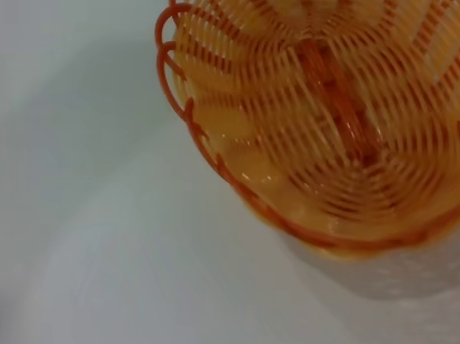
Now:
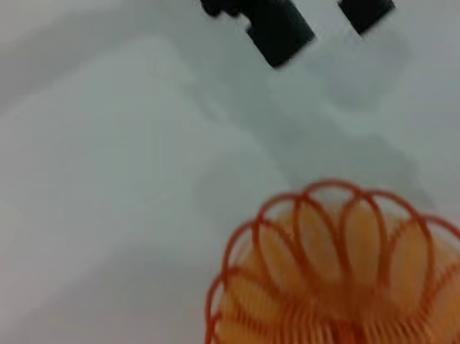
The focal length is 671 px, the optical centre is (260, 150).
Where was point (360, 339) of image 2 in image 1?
[326, 54]
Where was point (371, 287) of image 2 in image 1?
[333, 10]
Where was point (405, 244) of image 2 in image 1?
out of view
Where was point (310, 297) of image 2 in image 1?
[272, 32]
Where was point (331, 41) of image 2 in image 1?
out of view
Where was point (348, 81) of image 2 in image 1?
out of view
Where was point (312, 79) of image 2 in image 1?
out of view
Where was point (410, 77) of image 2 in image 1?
out of view
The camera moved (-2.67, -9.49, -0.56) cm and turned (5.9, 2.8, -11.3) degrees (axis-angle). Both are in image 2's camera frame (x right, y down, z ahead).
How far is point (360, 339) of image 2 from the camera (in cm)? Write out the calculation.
Same point in image 1: (326, 54)
Lens distortion: small
Without the rotation = (326, 54) rotated by (-5.9, -2.8, 11.3) degrees = (303, 135)
Shift in y = 135 - 339 = -204 px
Pixels from centre = 135 - 150 = -15 px
Depth = (focal length · move down - pixels from centre · move ahead) / shift = (671 · (-9.49) - (-15) · (-0.56)) / (-204) = (-6367.79 - 8.4) / (-204) = -6376.19 / (-204) = 31.3 cm
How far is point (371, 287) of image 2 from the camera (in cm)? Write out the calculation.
Same point in image 1: (333, 10)
Lens distortion: small
Without the rotation = (333, 10) rotated by (-5.9, -2.8, 11.3) degrees = (318, 94)
Shift in y = 94 - 287 = -193 px
Pixels from centre = 94 - 150 = -56 px
Depth = (focal length · move down - pixels from centre · move ahead) / shift = (671 · (-9.49) - (-56) · (-0.56)) / (-193) = (-6367.79 - 31.36) / (-193) = -6399.15 / (-193) = 33.2 cm
